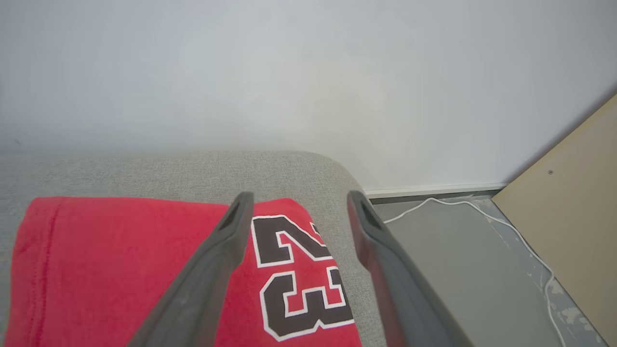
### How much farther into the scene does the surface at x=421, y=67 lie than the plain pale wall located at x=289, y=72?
63 millimetres.

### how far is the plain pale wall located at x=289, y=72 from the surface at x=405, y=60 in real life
221 millimetres.

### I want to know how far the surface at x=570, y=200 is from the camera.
670 millimetres.

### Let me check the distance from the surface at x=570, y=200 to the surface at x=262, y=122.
920 millimetres.

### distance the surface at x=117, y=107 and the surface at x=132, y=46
105 millimetres.

